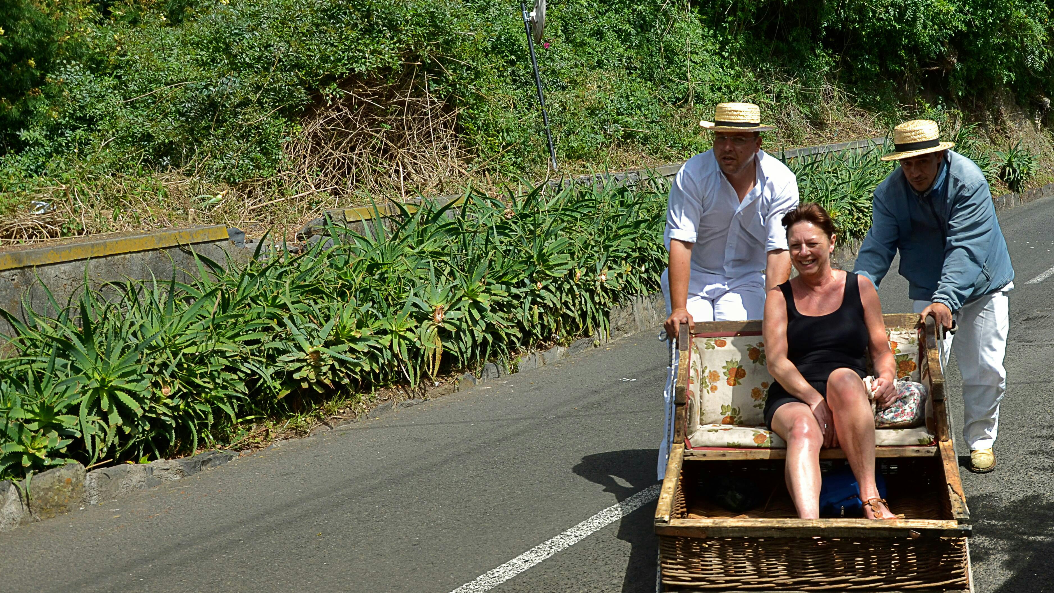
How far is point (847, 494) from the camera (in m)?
4.969
